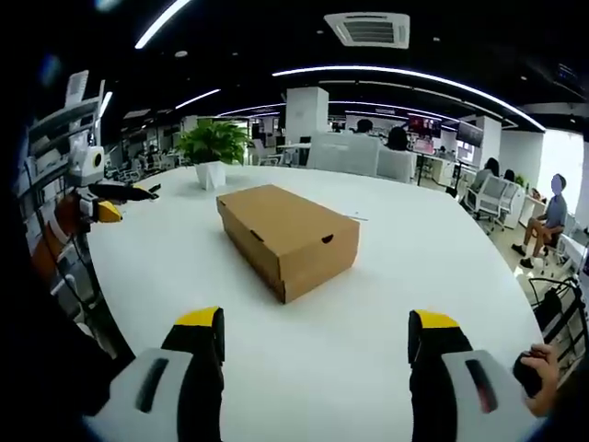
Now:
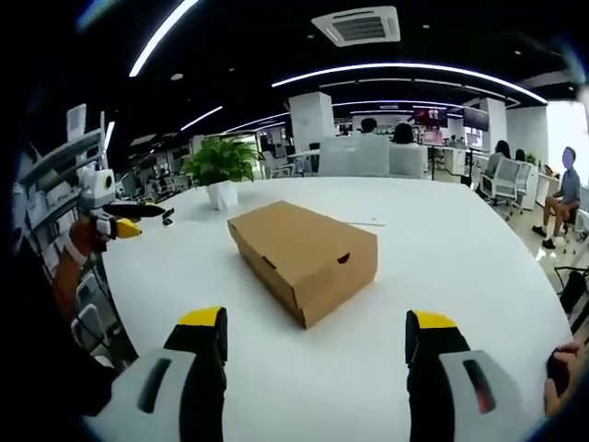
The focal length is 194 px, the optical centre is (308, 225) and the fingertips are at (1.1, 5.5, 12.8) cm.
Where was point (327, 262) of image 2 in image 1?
[312, 240]
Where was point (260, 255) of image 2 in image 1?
[248, 229]
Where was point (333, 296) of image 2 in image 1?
[314, 274]
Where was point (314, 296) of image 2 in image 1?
[297, 271]
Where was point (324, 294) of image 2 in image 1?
[306, 271]
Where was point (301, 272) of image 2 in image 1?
[287, 247]
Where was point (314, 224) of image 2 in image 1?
[302, 206]
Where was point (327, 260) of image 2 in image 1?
[312, 238]
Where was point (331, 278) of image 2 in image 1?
[315, 256]
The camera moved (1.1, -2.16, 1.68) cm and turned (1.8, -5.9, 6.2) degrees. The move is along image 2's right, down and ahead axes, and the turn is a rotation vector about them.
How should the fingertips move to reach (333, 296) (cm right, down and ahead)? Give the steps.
Match in image 1: (314, 274)
Lens distortion: too large to triangulate
Depth ≈ 26.4 cm
Right of the camera ≈ 3.5 cm
Down from the camera ≈ 10.1 cm
Offset = (right, down, depth) − fingertips = (3.5, 10.1, 26.4) − (1.1, 5.5, 12.8) = (2.4, 4.6, 13.6) cm
Would the fingertips close on that exact spot? no
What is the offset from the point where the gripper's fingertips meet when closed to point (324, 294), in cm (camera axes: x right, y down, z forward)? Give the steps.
Match in image 1: (306, 271)
Lens distortion: too large to triangulate
Depth ≈ 24.9 cm
Right of the camera ≈ 2.1 cm
Down from the camera ≈ 9.2 cm
Offset = (right, down, depth) − fingertips = (2.1, 9.2, 24.9) − (1.1, 5.5, 12.8) = (1.0, 3.7, 12.1) cm
Would the fingertips close on that exact spot? no
